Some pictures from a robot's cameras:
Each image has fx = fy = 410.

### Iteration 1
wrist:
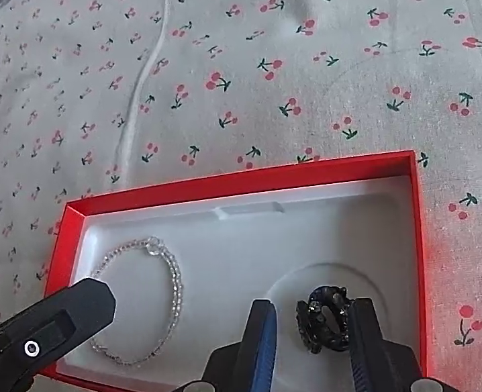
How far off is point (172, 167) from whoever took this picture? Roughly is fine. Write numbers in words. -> twenty-six centimetres
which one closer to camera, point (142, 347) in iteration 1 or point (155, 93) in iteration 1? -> point (142, 347) in iteration 1
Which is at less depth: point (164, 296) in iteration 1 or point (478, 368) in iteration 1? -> point (478, 368) in iteration 1

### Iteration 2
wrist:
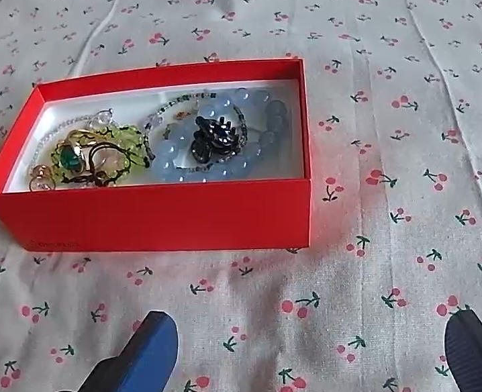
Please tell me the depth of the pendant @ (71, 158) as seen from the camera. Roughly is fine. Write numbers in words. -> twenty-two centimetres
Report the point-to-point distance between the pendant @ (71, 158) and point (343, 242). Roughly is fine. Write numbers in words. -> sixteen centimetres
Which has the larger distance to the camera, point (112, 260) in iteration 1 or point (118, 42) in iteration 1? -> point (118, 42) in iteration 1
